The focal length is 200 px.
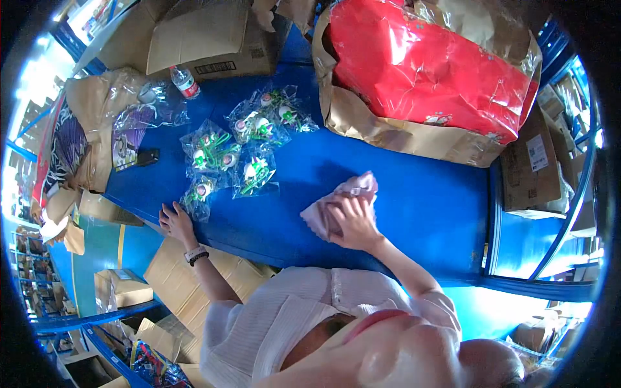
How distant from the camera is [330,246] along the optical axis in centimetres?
42.6

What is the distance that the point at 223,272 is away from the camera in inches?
25.37

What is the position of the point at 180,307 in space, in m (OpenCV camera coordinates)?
(-0.573, 0.524, 0.656)

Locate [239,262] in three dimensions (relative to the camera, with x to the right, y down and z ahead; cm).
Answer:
(-26.5, 27.6, 72.8)

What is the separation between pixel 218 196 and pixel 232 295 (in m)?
0.24

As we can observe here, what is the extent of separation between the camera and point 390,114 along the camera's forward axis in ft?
1.04

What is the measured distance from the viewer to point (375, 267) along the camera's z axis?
0.40m

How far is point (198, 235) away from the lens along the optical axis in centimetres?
44.9

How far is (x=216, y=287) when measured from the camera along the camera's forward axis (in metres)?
0.37

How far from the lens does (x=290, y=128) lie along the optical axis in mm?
491

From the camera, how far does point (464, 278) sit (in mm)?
400

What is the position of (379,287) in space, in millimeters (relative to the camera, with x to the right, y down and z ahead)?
(112, 144, 264)

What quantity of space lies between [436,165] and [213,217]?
0.61 metres

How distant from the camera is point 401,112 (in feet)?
1.02
